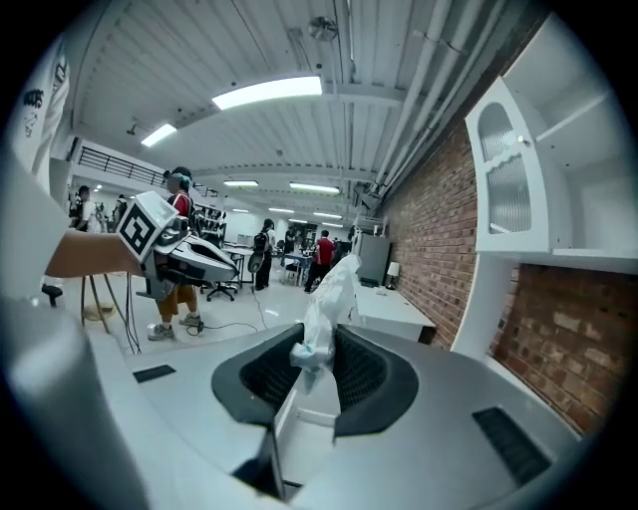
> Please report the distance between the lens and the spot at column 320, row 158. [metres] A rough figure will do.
2.75 metres
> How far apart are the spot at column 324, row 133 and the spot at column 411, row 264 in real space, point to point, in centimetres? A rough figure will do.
227 centimetres
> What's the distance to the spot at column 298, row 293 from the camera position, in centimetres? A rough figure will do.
330 centimetres
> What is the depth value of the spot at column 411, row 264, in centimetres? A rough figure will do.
163 centimetres
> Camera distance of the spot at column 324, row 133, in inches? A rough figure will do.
79 inches
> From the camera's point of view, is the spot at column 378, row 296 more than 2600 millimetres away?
No
